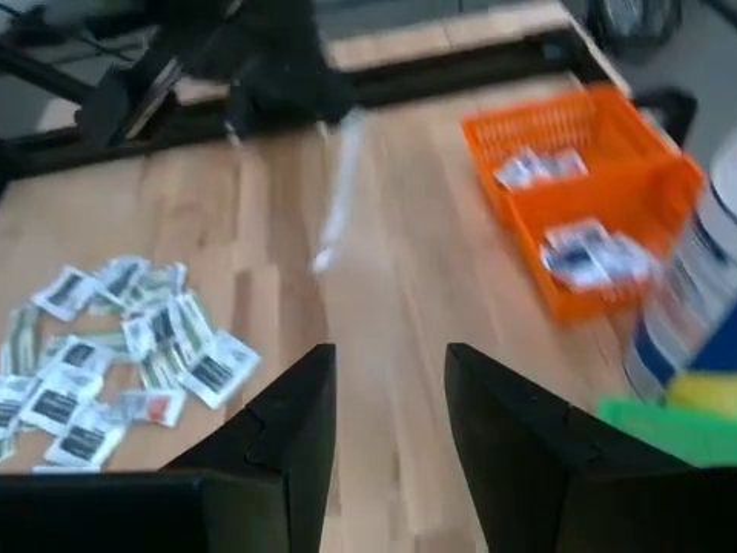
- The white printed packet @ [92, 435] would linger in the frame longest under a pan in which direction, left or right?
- Left.
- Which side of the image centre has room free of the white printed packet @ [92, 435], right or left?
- Right.
